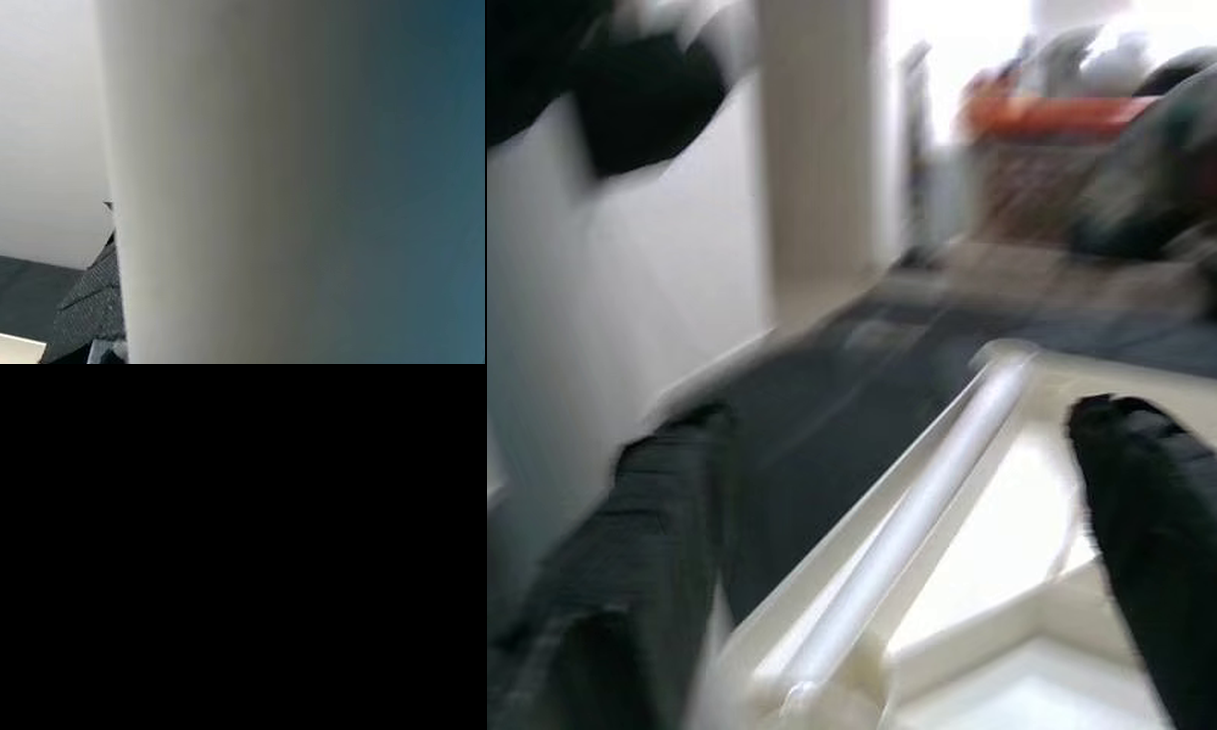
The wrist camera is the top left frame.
Give me the depth of the leg at (307, 160). Round it. Answer in a sentence. The leg at (307, 160) sits about 5 cm away.
Of pixel (162, 355) and pixel (391, 20), which one is farther from the camera? Answer in a sentence. Pixel (162, 355) is further away.
Distance, the leg at (307, 160) to pixel (118, 322)? Round it. Tell me briefly. Estimated: 4 cm.
How far from the camera would you say pixel (118, 322) is? Round it. Tell me briefly. Estimated at 7 cm.
Any idea how far pixel (69, 353) is from pixel (203, 213)? Round it. Tell me briefly. Just about 3 cm.
Need depth of pixel (106, 11) from the camera. Round it. Answer in a sentence. It's 5 cm away.
